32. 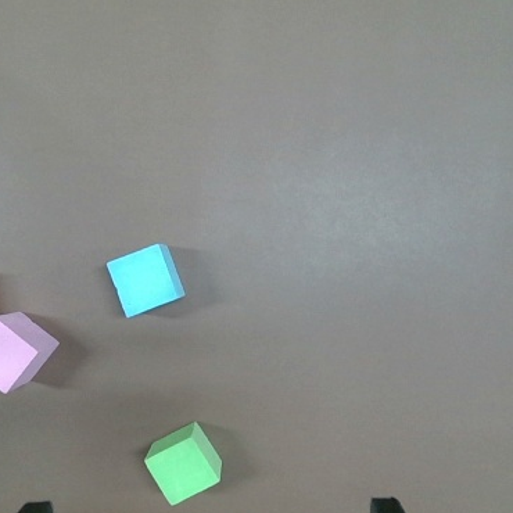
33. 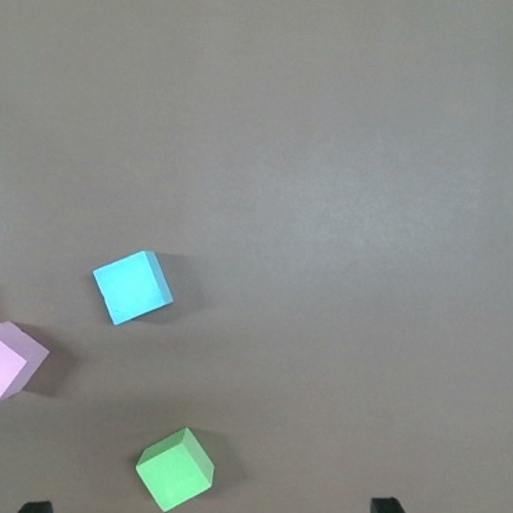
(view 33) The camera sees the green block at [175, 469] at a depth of 57 centimetres.
